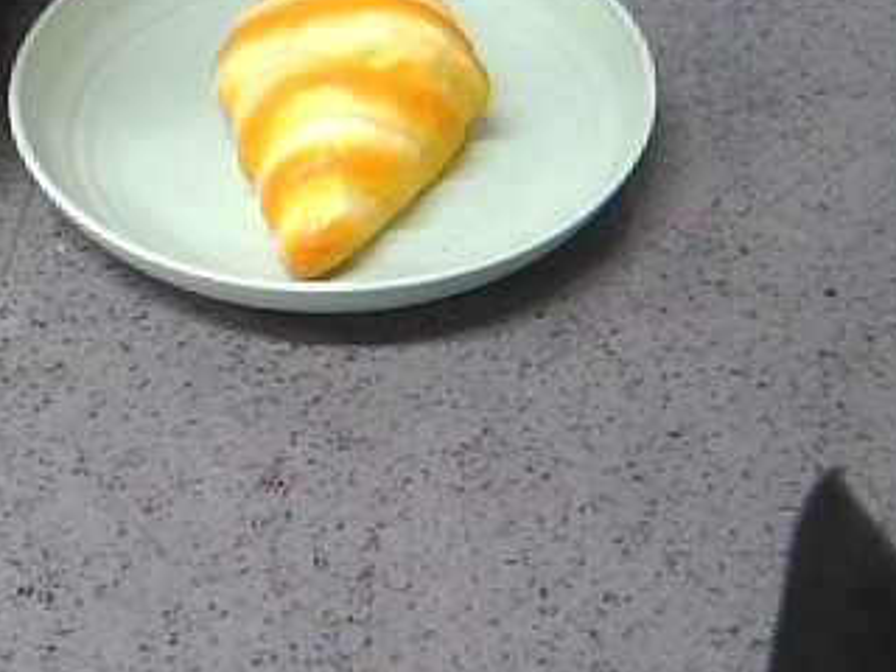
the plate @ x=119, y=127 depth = 43.9 centimetres
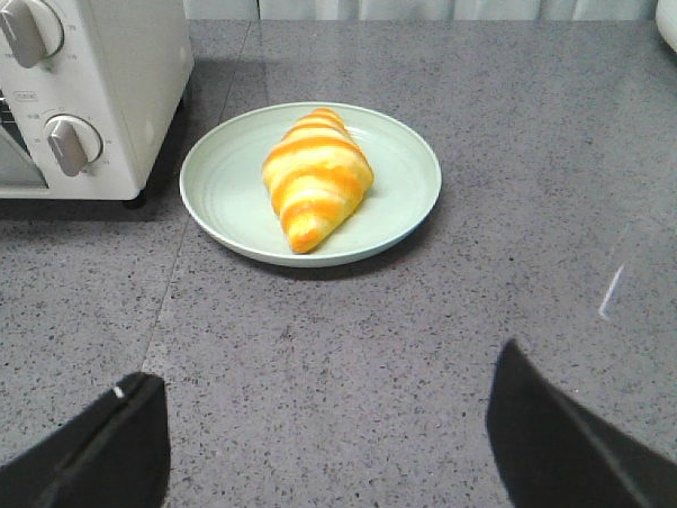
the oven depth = 33.3 centimetres
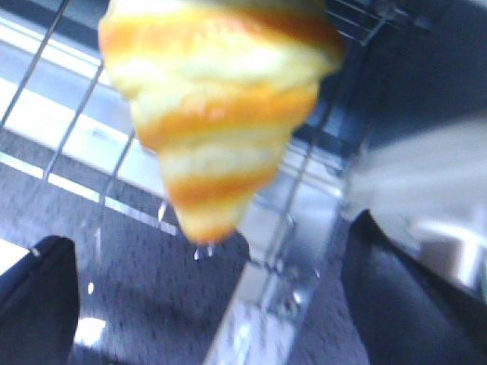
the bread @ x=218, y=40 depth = 13.8 centimetres
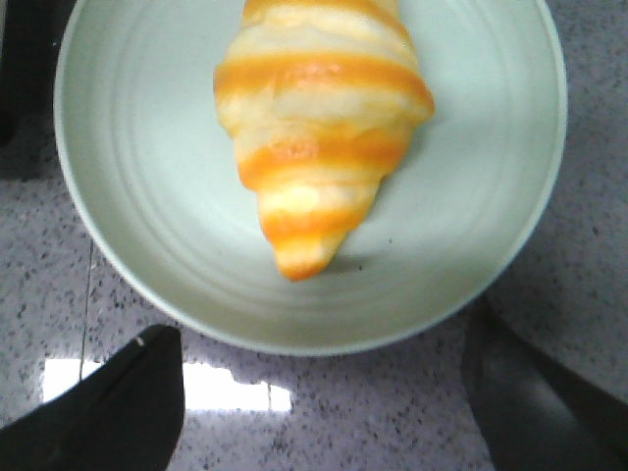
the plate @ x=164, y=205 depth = 20.3 centimetres
